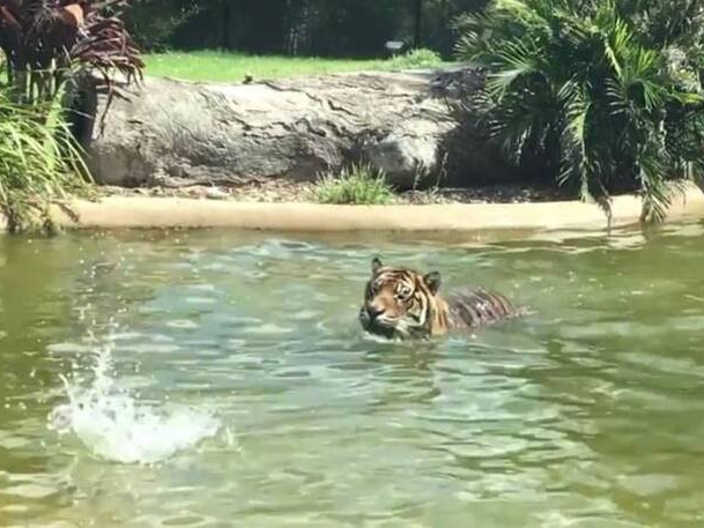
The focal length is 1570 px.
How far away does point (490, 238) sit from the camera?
1204 centimetres

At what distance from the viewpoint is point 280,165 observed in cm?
1417

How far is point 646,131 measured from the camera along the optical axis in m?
13.9

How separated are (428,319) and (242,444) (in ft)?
7.72

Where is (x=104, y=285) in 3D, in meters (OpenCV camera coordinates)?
(-1.55, 0.14, 9.84)

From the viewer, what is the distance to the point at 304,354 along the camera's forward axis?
26.2 feet

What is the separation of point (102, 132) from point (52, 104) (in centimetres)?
72

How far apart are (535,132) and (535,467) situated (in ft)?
28.4

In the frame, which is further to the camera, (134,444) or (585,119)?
(585,119)

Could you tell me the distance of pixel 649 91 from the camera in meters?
13.7

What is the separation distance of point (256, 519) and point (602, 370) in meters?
2.82

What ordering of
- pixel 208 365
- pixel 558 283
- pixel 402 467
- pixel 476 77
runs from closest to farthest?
pixel 402 467 → pixel 208 365 → pixel 558 283 → pixel 476 77

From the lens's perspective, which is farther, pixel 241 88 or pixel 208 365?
pixel 241 88

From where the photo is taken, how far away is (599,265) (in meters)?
10.8

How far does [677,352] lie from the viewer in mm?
8097

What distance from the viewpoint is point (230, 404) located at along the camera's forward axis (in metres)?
6.89

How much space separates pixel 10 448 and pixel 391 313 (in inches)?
102

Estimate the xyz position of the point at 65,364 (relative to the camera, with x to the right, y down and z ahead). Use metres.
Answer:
(-1.41, 0.49, 7.71)

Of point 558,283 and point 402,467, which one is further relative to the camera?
point 558,283

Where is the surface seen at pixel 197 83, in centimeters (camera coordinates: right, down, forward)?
(-141, -165, 1435)

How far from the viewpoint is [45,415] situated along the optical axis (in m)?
6.73

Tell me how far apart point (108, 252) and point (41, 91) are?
2.82 meters

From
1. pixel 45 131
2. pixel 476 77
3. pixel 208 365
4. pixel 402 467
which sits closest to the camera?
pixel 402 467
